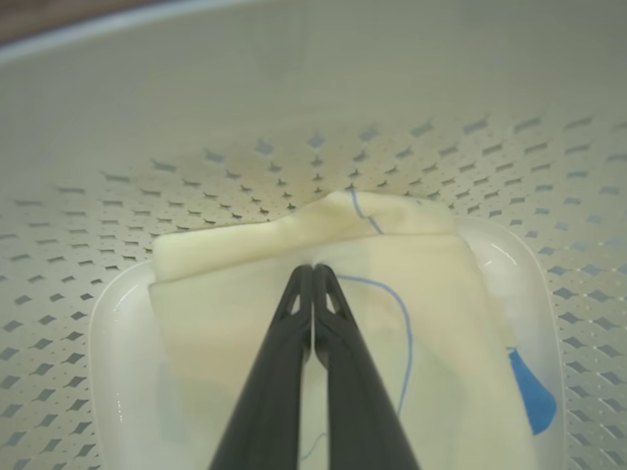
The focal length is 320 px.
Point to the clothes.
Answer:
(225, 314)

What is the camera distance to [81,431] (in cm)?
16.8

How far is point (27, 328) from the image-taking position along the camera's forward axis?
0.473ft

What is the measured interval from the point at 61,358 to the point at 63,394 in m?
0.02

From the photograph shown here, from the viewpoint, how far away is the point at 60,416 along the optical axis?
162mm

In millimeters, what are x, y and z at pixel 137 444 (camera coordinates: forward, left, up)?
(173, 96, -114)

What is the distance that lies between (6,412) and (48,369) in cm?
2.3

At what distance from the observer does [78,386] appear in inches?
6.60

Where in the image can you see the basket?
(28, 261)

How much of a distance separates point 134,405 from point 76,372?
0.04 meters

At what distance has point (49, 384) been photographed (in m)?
0.16

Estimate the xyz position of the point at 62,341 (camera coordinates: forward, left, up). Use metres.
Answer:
(0.159, 0.126, -0.053)

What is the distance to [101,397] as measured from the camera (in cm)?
17.2

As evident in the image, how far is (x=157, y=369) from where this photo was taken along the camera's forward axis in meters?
0.17

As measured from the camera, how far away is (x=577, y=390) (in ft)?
0.59
